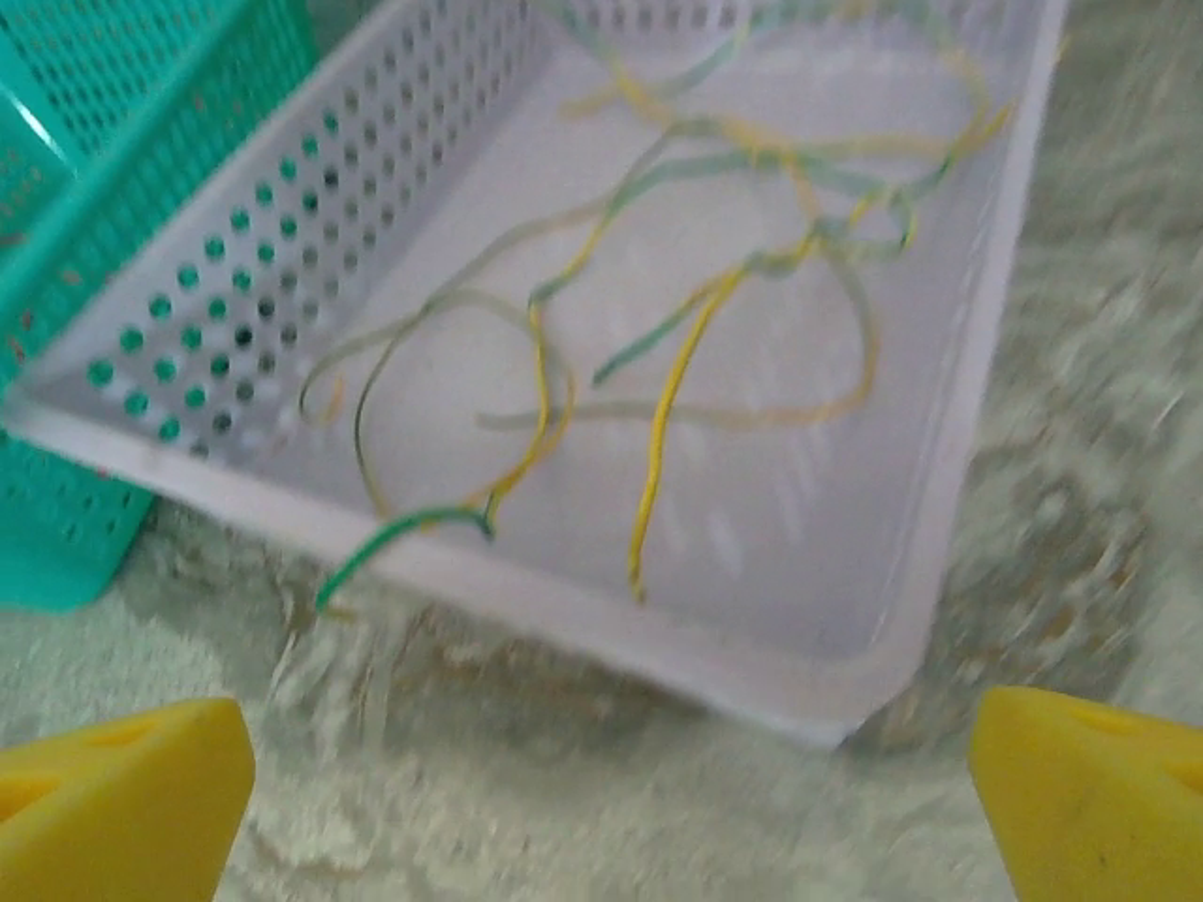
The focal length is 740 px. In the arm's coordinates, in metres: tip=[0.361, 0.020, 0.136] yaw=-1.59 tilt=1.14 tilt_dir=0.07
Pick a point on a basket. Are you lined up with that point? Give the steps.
Basket: pixel (796, 555)
Going straight down, the gripper lands at: (707, 879)
Error right in the image ≈ 0.035 m
Error up in the image ≈ 0.081 m
Image right, in the arm's axes = (cos(yaw), sin(yaw)) = (cos(-1.59), sin(-1.59)) = (-0.019, -1.000)
Image up, in the arm's axes = (-sin(yaw), cos(yaw)) = (1.000, -0.019)
Move = error right × image right + error up × image up = 0.035 × (-0.019, -1.000) + 0.081 × (1.000, -0.019) = (0.080, -0.037) m
Goal = tip + move = (0.361, 0.020) + (0.080, -0.037) = (0.441, -0.017) m
Distance to move = √(0.080² + (-0.037)²) = 0.088 m
Lined up (within 0.02 m)? 0.088 ≥ 0.02, so no
